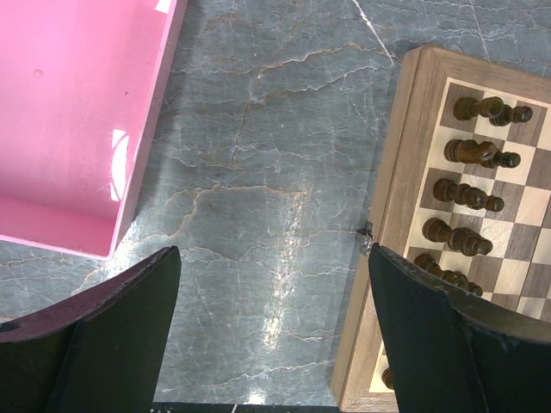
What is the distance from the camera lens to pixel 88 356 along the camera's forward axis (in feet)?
0.249

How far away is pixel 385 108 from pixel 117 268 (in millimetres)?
229

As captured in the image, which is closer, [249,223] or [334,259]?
[249,223]

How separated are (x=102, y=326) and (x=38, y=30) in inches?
8.58

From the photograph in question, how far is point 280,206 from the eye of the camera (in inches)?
11.00

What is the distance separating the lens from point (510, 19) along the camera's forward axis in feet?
0.950

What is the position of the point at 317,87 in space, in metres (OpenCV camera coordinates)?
(0.030, -0.086, 0.267)

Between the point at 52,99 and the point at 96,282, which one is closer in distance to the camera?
the point at 52,99

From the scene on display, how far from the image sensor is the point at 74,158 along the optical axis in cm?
23.9

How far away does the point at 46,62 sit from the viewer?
0.740 ft

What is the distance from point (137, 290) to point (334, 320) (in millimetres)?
236

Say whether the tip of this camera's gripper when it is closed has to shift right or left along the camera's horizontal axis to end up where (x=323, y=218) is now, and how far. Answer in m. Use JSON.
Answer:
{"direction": "right", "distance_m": 0.037}

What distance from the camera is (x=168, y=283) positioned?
0.131 metres

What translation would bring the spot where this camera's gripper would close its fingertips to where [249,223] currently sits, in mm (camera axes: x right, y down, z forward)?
(-19, -7, 127)

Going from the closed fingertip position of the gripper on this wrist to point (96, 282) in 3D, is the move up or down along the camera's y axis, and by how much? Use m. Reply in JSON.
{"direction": "down", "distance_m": 0.035}

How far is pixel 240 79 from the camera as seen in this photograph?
25.5 cm

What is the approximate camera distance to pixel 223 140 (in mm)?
261

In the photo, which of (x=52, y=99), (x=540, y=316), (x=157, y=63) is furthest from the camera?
(x=540, y=316)

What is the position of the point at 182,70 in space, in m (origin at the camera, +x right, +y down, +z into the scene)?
(-0.062, -0.090, 0.246)

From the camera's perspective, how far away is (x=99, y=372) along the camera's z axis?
8.1 cm

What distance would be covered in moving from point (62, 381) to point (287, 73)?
236 mm

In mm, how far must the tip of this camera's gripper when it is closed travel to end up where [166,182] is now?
137

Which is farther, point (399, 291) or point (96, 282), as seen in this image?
point (96, 282)

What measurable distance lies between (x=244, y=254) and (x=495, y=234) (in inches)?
7.94

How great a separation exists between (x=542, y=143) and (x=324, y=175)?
17.6 cm

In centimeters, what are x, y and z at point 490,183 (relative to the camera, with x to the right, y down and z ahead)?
(16.7, -1.8, 28.6)

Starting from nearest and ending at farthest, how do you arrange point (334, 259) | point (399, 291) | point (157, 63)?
point (399, 291) → point (157, 63) → point (334, 259)
